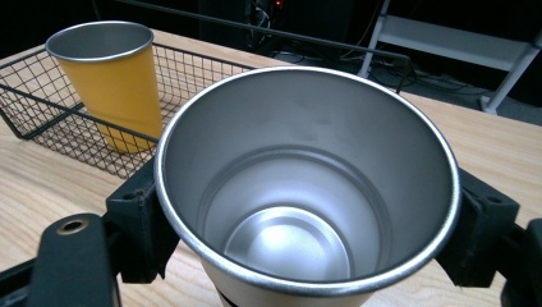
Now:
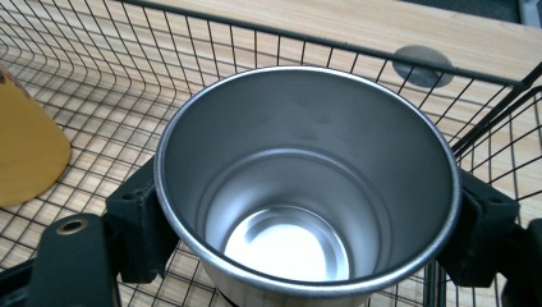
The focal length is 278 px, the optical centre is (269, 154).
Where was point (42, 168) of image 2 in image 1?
[154, 135]
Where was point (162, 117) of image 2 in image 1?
hidden
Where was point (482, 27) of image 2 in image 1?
[409, 99]
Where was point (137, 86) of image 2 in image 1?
hidden
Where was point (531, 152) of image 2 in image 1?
hidden
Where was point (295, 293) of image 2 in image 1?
on the gripper
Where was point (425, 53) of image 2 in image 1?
hidden
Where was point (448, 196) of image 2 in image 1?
on the gripper
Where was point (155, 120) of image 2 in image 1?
hidden
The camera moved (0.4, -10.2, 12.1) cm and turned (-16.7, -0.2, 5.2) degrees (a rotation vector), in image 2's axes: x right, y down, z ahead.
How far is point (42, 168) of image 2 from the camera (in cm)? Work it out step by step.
Match in image 1: (154, 135)
Lens distortion: small
Without the rotation = (154, 135) rotated by (16.7, 0.2, -5.2) degrees = (143, 61)
Shift in y = 61 − 168 = -107 px
Pixels from centre = 61 − 154 = -93 px
Depth = (focal length × move down − pixels from centre × move ahead) ÷ shift = (278 × (-10.2) − (-93) × 12.1) ÷ (-107) = (-2835.6 − (-1125.3)) ÷ (-107) = -1710.3 ÷ (-107) = 16.0 cm
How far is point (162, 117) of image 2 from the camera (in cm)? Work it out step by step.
Match in image 1: hidden, so can't triangulate
Depth ≈ 20.0 cm
